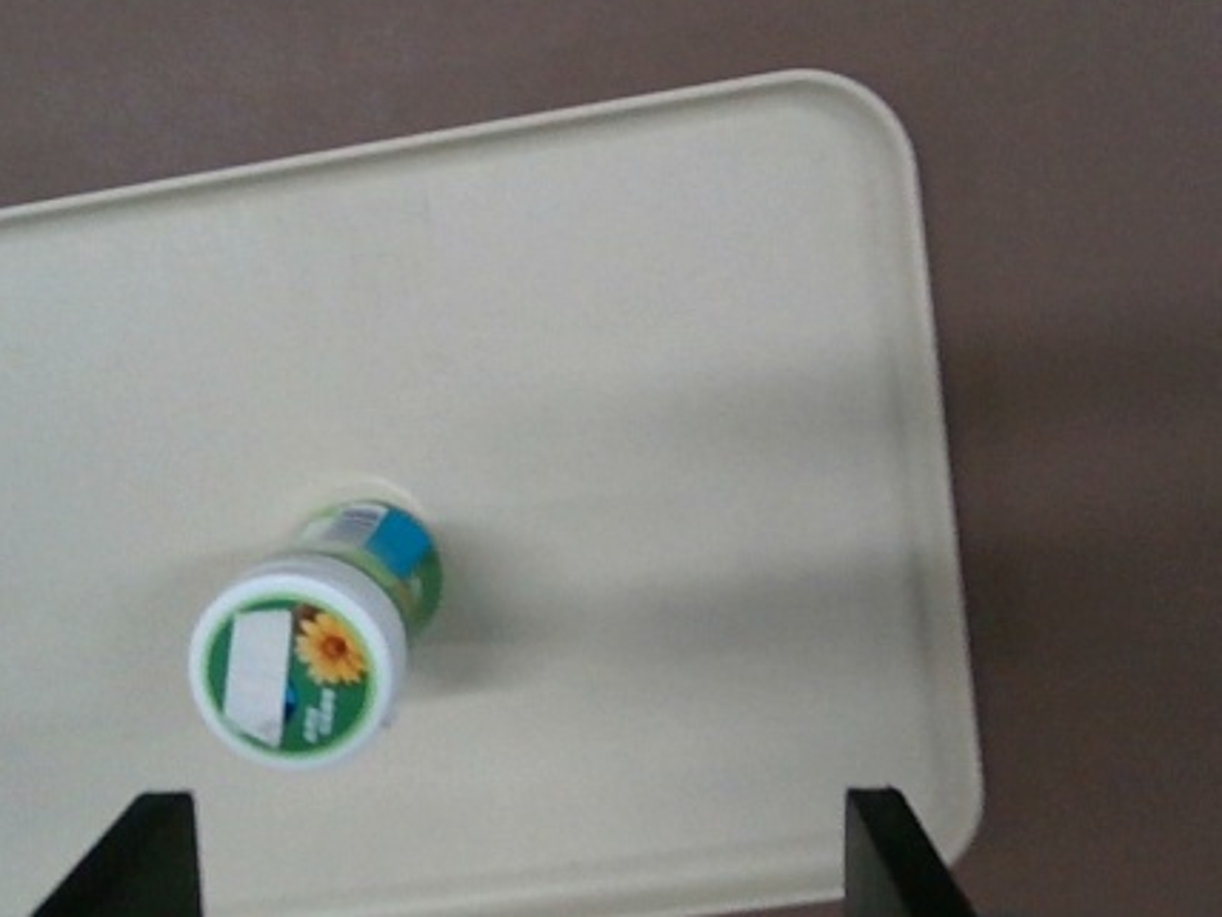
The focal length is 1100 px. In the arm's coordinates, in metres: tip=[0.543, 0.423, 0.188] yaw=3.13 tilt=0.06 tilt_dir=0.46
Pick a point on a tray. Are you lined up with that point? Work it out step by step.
Tray: pixel (618, 332)
Going straight down, the gripper lands at: (601, 488)
Error right in the image: about 0.006 m
Error up in the image: about 0.050 m
Image right, in the arm's axes = (cos(yaw), sin(yaw)) = (cos(3.13), sin(3.13)) = (-1.000, 0.012)
Image up, in the arm's axes = (-sin(yaw), cos(yaw)) = (-0.012, -1.000)
Move = error right * image right + error up * image up = 0.006 * (-1.000, 0.012) + 0.050 * (-0.012, -1.000) = (-0.007, -0.050) m
Target = tip + move = (0.543, 0.423) + (-0.007, -0.050) = (0.536, 0.373) m
Distance to move = sqrt((-0.007)^2 + (-0.050)^2) = 0.050 m
Lined up (within 0.02 m)? 0.050 >= 0.02, so no
